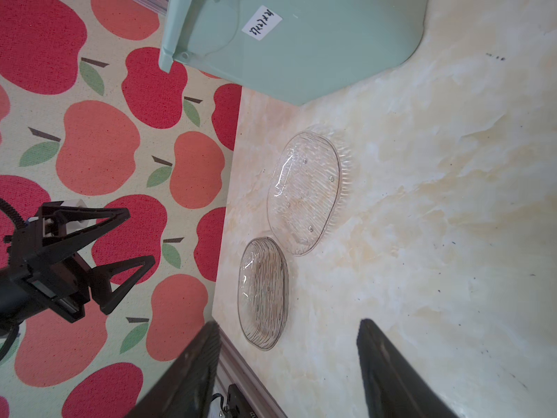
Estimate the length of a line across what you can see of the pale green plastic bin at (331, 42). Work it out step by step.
True size ≈ 24.3 cm
Edges: (160, 52), (413, 52)
Size in pixels = 413 - 160 = 253 px
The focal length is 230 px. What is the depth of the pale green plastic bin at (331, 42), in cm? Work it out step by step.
Distance from the camera = focal length × true size / size in pixels = 230 × 24.3 / 253 = 22.1 cm
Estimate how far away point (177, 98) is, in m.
0.589
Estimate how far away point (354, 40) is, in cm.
19.8
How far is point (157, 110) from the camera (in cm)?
56.1
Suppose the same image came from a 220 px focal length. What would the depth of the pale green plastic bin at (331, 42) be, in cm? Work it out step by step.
Distance from the camera = focal length × true size / size in pixels = 220 × 24.3 / 253 = 21.1 cm
